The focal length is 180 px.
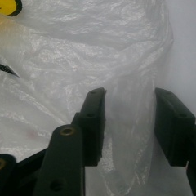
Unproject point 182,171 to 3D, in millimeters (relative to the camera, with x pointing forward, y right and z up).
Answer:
(114, 57, -49)

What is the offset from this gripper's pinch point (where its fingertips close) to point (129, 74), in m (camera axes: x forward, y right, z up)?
(0.023, 0.005, 0.026)

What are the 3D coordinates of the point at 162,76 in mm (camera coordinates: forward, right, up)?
(137, 52, 17)

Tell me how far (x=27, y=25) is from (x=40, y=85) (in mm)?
67

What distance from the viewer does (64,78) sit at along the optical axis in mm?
143

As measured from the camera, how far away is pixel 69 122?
12.0cm

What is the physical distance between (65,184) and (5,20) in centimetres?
17.0

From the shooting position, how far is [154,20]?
16.0 cm

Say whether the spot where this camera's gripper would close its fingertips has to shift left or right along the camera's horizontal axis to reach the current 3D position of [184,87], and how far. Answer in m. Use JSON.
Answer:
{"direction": "right", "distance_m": 0.050}

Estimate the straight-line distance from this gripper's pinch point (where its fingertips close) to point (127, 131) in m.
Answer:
0.01

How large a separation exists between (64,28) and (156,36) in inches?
3.29

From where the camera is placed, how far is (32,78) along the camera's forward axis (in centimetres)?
14.3

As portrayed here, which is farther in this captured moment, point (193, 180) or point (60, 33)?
point (60, 33)

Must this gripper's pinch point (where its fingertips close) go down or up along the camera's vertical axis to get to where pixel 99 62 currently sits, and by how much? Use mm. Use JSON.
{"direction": "up", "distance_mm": 38}

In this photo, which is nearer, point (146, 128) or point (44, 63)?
point (146, 128)

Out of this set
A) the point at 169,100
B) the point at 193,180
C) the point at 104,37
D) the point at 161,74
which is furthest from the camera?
the point at 104,37

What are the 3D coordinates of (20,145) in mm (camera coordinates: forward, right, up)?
(119, -50, -31)

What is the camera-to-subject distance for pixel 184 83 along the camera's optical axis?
5.46 inches

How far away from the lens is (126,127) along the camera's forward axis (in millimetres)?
115

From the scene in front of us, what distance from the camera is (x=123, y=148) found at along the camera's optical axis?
0.11 meters

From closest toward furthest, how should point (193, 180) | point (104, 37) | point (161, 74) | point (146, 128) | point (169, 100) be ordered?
point (193, 180)
point (169, 100)
point (146, 128)
point (161, 74)
point (104, 37)

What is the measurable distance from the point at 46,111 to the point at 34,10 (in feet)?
0.36

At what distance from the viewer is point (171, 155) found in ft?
0.26

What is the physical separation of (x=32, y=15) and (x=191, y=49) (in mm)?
152

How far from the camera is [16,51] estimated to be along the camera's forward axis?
15.5 centimetres

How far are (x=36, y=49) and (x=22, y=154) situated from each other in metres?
0.09

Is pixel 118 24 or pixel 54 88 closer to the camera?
pixel 54 88
